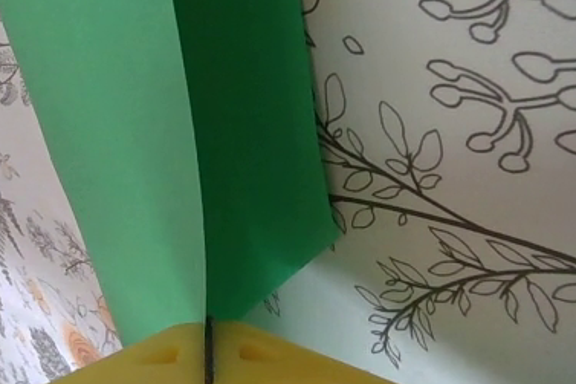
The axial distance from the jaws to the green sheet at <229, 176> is 6 millimetres.
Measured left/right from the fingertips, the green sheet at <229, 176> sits 3 millimetres right.
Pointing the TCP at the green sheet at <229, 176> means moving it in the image up.
